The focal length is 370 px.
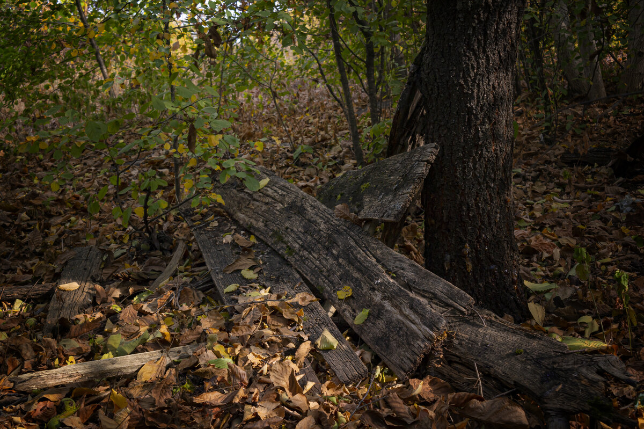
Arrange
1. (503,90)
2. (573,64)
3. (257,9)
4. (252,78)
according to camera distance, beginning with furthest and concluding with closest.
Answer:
1. (573,64)
2. (252,78)
3. (257,9)
4. (503,90)

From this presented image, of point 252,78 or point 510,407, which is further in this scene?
point 252,78

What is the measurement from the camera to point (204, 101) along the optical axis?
2590 millimetres

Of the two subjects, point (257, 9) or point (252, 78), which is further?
point (252, 78)

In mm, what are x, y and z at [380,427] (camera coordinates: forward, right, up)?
(1567, 245, -896)

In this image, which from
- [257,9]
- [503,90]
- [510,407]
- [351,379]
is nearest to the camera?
[510,407]

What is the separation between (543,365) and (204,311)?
1.84m

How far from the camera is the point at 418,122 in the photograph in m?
2.59

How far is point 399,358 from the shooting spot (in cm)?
185

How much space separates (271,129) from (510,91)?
3900 mm

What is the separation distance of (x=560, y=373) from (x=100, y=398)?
204cm

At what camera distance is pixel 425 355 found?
184 centimetres

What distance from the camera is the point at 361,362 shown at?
192 centimetres

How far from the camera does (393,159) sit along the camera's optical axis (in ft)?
8.19

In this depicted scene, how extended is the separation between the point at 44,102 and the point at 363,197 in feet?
13.6

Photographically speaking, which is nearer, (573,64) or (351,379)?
(351,379)

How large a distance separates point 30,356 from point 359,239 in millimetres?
1933

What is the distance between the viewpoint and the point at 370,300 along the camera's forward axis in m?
2.09

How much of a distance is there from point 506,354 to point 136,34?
14.6ft

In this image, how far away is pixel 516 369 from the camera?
5.55ft

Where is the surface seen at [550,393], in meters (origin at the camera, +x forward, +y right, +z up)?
(1.54, 0.94, -0.74)

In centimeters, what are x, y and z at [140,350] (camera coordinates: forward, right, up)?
(205, -100, -75)

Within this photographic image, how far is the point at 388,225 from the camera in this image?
8.29 ft
